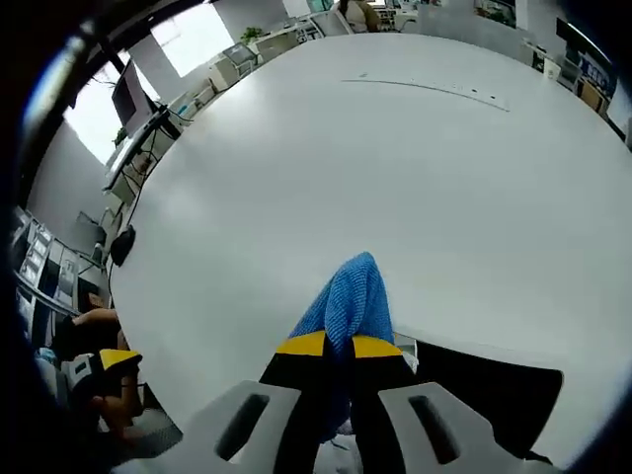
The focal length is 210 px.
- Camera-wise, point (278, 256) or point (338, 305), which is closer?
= point (338, 305)
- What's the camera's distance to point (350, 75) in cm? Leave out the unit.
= 30.9
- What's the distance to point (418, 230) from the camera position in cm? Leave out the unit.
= 15.0
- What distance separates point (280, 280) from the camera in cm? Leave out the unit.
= 16.1
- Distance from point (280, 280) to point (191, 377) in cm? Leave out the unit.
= 14.6
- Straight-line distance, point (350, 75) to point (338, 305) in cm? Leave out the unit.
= 41.2
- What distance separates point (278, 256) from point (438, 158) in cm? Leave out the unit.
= 17.9
